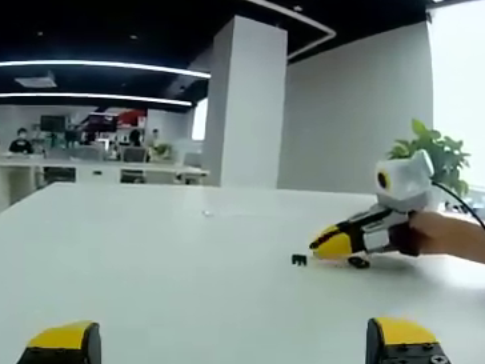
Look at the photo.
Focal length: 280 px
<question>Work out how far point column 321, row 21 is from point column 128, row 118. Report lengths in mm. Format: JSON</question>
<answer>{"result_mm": 3545}</answer>
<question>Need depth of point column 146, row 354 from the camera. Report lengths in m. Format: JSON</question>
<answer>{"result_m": 0.16}</answer>
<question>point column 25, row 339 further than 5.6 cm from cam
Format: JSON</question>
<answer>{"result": true}</answer>
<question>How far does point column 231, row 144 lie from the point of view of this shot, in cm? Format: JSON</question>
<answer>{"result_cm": 299}</answer>
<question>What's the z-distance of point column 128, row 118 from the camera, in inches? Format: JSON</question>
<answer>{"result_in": 183}</answer>
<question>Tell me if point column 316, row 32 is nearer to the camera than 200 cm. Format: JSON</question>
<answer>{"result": false}</answer>
